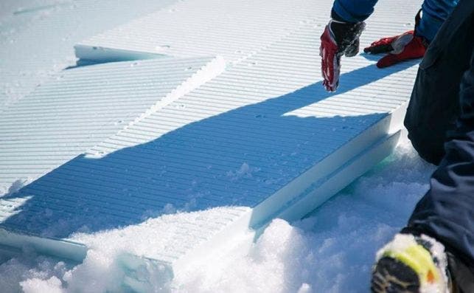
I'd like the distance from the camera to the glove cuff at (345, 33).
Looking through the camera, the glove cuff at (345, 33) is about 9.3 ft away.
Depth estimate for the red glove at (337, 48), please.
The z-distance from the camera to the red glove at (337, 48) is 9.3 ft.
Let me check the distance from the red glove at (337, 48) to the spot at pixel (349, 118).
The actual distance between the red glove at (337, 48) and the spot at pixel (349, 118) is close to 0.7 ft.
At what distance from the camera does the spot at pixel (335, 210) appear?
In this image, the depth of the spot at pixel (335, 210) is roughly 8.6 ft.
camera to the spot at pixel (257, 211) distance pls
The spot at pixel (257, 211) has a depth from the camera of 8.3 ft.
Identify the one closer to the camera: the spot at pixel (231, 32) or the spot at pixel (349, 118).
The spot at pixel (231, 32) and the spot at pixel (349, 118) differ in depth, and the closer of them is the spot at pixel (349, 118).
